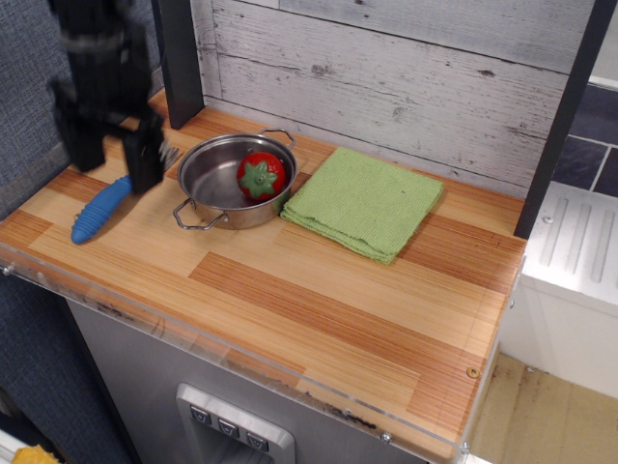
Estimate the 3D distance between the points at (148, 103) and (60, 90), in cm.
6.7
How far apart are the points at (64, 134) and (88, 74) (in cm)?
6.4
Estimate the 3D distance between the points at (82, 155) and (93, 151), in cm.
1.0
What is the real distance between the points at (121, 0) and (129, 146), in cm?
9.1
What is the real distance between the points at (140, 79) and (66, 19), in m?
0.06
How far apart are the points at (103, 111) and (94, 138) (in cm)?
5.9
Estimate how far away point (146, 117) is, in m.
0.38
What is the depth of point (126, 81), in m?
0.40
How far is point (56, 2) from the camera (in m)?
0.35
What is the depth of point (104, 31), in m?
0.36
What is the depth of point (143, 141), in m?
0.39
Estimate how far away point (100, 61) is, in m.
0.37
